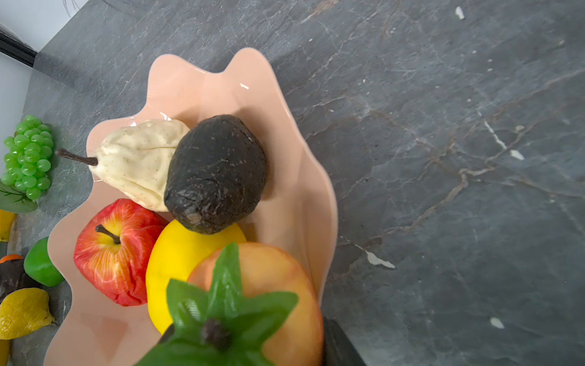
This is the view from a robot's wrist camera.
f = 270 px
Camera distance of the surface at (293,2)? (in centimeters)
24.3 cm

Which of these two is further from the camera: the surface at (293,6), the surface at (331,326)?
the surface at (293,6)

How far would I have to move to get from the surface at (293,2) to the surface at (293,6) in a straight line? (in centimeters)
0.3 cm

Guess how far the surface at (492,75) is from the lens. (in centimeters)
16.7 cm

